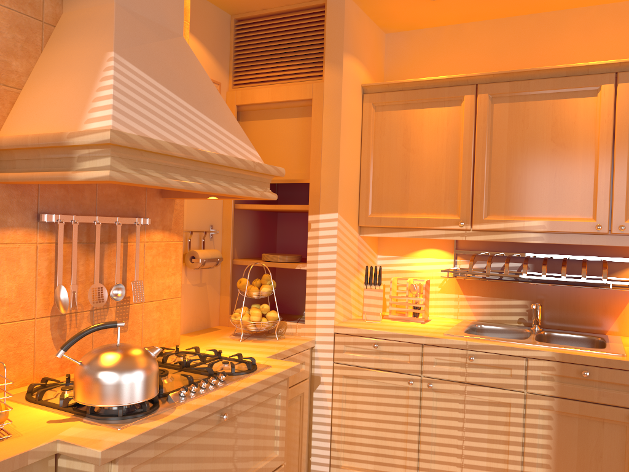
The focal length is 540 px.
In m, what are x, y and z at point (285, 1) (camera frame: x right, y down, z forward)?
(-0.15, -1.21, 2.81)

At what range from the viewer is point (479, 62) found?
117 inches

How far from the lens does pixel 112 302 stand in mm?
2143

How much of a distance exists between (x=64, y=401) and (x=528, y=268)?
2.28 m

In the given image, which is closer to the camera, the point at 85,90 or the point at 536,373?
the point at 85,90

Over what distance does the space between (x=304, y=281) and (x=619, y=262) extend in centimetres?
175

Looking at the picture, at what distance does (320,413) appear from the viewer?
275cm

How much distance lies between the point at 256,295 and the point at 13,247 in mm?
1180

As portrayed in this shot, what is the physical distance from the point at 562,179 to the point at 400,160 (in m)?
0.78

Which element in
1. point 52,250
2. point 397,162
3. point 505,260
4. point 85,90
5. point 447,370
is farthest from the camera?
point 397,162

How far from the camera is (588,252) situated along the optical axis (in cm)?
274

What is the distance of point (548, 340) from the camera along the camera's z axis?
268 centimetres

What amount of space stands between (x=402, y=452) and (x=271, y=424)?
79 cm

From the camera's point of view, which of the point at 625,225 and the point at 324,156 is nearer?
the point at 625,225

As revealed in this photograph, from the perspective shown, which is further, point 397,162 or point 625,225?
point 397,162

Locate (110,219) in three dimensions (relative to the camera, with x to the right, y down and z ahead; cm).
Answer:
(-78, -6, 208)

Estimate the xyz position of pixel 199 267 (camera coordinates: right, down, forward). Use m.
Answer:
(-0.57, 0.16, 2.70)

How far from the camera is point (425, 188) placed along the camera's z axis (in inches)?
110

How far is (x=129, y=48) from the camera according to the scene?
1736 mm

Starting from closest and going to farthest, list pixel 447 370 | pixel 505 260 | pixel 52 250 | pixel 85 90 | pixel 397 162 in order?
pixel 85 90
pixel 52 250
pixel 447 370
pixel 505 260
pixel 397 162

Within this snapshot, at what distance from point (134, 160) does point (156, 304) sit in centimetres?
99

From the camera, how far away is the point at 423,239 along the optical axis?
10.2ft

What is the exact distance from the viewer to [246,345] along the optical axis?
8.39 feet
